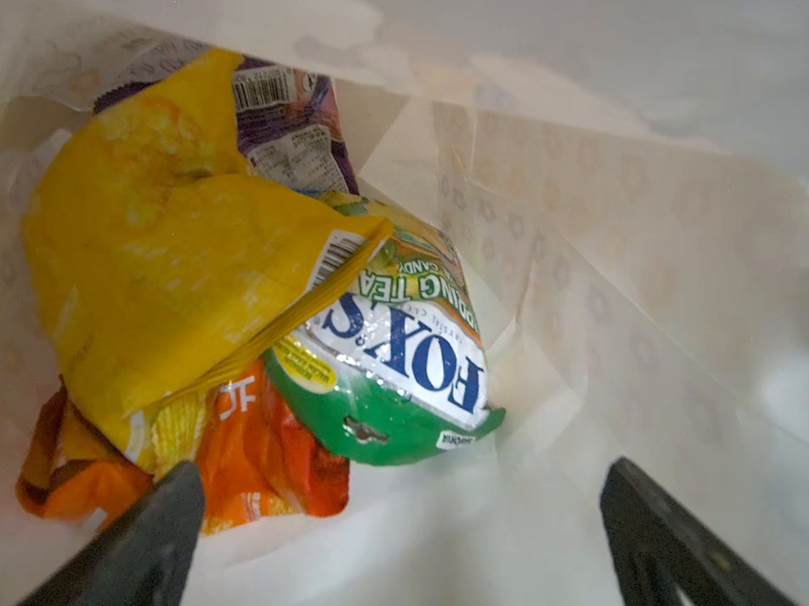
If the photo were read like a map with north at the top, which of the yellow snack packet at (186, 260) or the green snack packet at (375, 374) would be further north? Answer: The yellow snack packet.
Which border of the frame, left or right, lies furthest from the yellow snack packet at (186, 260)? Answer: Right.
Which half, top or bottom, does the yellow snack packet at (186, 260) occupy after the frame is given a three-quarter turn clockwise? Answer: Bottom.
